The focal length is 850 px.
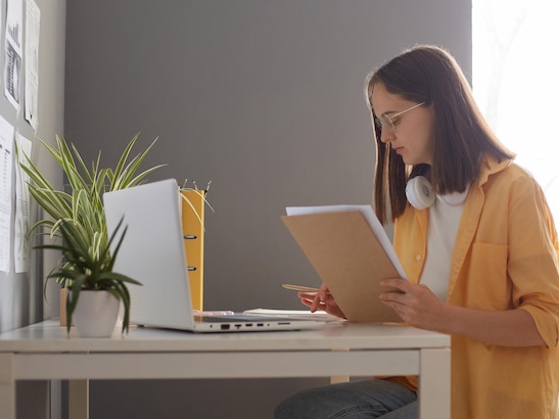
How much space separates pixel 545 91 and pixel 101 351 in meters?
2.36

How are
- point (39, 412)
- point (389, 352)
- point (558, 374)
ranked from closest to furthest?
1. point (389, 352)
2. point (558, 374)
3. point (39, 412)

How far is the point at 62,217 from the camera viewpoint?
2.00 meters

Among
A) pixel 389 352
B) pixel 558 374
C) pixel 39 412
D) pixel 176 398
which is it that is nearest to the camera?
pixel 389 352

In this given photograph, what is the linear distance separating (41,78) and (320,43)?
0.97 meters

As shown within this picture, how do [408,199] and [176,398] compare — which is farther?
[176,398]

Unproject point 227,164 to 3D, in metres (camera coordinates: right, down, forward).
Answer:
(-0.17, -0.15, 2.79)

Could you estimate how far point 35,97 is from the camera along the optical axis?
2.18 meters

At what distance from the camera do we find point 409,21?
2881 mm

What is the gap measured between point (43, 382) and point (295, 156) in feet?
3.57

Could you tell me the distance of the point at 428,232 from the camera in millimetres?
1986

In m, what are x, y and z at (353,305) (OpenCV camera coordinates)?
(0.15, 0.20, 1.75)

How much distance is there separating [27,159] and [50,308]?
0.56 metres

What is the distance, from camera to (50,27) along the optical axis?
97.6 inches

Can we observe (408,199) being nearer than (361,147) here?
Yes

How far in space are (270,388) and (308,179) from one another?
69 cm

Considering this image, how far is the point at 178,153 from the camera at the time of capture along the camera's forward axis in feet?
9.11

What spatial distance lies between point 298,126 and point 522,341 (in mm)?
1329

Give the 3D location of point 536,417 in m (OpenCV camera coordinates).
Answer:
(0.51, 0.41, 1.69)

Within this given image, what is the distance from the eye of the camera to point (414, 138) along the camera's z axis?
77.3 inches

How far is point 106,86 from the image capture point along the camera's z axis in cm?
278

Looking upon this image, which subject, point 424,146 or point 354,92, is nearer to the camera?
point 424,146

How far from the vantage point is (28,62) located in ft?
6.80
